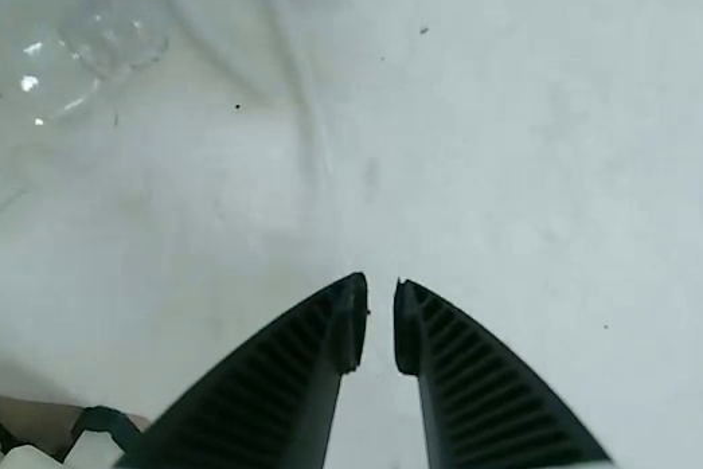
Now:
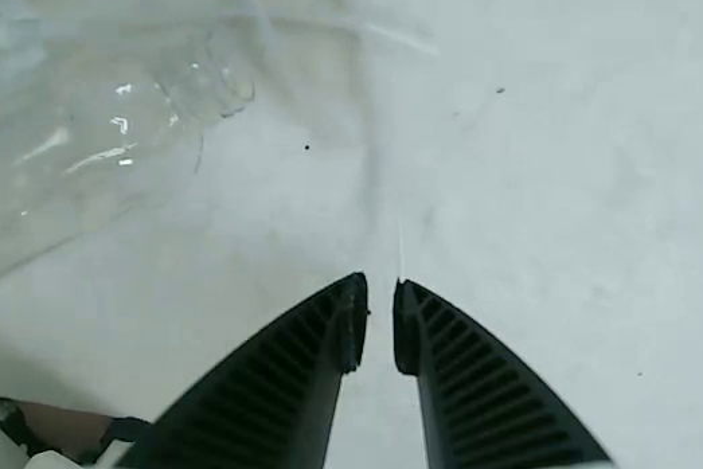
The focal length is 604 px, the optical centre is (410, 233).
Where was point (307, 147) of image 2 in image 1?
[237, 106]
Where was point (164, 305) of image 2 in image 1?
[114, 285]
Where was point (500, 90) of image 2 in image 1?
[424, 30]
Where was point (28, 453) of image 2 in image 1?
[2, 450]
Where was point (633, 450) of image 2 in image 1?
[611, 408]
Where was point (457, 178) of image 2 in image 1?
[392, 126]
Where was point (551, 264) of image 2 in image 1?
[501, 212]
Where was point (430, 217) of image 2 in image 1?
[370, 171]
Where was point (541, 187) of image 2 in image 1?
[480, 130]
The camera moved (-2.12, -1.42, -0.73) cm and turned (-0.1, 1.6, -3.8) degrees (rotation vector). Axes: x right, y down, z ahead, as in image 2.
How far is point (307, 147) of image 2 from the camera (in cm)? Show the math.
Match in image 1: (237, 106)
Lens distortion: small
Without the rotation = (237, 106) rotated by (0.1, -1.6, 3.8) degrees = (227, 92)
Shift in x = 227 - 307 = -80 px
Pixels from centre = 227 - 410 = -183 px
Depth = (focal length · move right - pixels from centre · move ahead) / shift = (604 · (-2.12) - (-183) · (-0.73)) / (-80) = (-1280.48 - 133.59) / (-80) = -1414.07 / (-80) = 17.7 cm
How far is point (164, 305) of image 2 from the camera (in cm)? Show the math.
Match in image 1: (114, 285)
Lens distortion: small
Without the rotation = (114, 285) rotated by (0.1, -1.6, 3.8) degrees = (90, 264)
Shift in x = 90 - 164 = -74 px
Pixels from centre = 90 - 410 = -320 px
Depth = (focal length · move right - pixels from centre · move ahead) / shift = (604 · (-2.12) - (-320) · (-0.73)) / (-74) = (-1280.48 - 233.6) / (-74) = -1514.08 / (-74) = 20.5 cm
